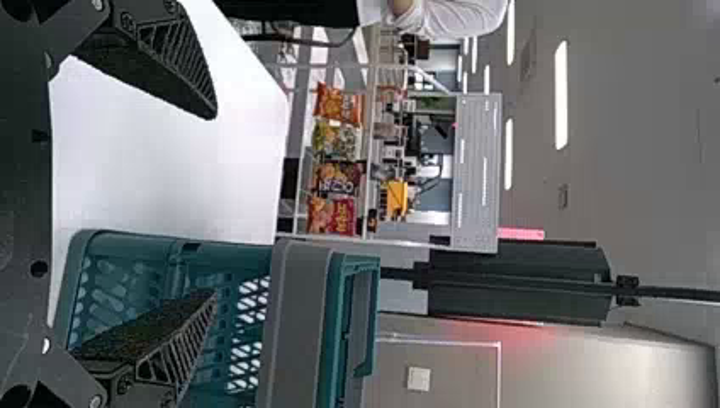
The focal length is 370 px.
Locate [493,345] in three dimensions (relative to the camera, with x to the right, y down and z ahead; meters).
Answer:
(0.736, 0.793, 2.025)

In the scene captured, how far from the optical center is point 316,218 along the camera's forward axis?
157.4 cm

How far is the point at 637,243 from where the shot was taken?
8.701 feet

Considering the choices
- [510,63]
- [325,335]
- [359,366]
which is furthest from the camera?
[510,63]

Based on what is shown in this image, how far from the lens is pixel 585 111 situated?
3.72 metres

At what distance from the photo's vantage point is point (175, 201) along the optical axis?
0.44 metres

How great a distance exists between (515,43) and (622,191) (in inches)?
177.37

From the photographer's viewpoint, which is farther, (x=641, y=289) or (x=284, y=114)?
(x=641, y=289)

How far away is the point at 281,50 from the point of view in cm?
244.7

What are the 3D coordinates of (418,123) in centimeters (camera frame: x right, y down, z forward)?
(101.2, -137.3, 637.7)

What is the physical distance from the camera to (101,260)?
311 millimetres

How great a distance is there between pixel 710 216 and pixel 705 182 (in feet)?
0.68

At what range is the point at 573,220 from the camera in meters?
3.69

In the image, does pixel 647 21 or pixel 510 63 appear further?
pixel 510 63

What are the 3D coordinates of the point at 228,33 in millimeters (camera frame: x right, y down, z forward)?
(-200, -258, 556)

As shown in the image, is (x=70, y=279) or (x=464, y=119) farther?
(x=464, y=119)

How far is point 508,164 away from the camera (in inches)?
239.95

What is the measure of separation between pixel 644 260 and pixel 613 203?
24.54 inches

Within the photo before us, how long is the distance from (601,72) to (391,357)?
10.853ft

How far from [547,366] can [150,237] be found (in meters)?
2.33

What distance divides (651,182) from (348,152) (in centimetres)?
231.4

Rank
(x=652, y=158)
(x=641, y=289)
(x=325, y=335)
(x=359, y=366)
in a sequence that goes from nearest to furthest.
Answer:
1. (x=325, y=335)
2. (x=359, y=366)
3. (x=641, y=289)
4. (x=652, y=158)

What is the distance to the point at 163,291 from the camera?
0.974 ft
